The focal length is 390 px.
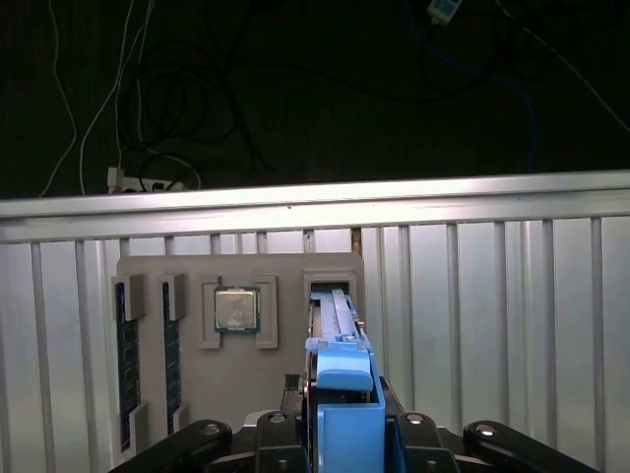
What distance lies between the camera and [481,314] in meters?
0.326

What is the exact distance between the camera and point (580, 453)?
327mm

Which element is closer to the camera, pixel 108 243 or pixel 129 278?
pixel 129 278

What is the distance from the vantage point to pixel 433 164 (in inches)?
45.35

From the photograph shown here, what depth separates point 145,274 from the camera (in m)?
0.322

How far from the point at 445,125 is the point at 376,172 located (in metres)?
0.247

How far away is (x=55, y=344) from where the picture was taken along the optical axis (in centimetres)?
33.6

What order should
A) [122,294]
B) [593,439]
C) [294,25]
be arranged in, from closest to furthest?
[122,294] < [593,439] < [294,25]

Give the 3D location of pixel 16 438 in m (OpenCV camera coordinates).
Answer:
(-0.264, 0.173, 0.341)

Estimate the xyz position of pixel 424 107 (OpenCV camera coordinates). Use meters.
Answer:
(0.323, -0.395, 1.144)

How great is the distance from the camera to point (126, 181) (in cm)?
114.1

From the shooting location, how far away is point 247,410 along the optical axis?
12.79 inches

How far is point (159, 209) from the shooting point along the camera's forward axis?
330mm

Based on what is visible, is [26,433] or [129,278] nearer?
[129,278]

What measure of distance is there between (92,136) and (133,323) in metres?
1.071

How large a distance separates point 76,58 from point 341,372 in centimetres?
140.4

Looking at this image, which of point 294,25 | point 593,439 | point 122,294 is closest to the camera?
point 122,294

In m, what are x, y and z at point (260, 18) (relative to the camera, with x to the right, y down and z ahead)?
(-0.161, -0.657, 1.136)

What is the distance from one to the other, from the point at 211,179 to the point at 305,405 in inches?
43.43

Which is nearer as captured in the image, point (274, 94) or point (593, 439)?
point (593, 439)

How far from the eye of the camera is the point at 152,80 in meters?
1.156

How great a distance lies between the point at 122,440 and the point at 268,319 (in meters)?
0.148

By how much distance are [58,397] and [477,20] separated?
1.315 metres
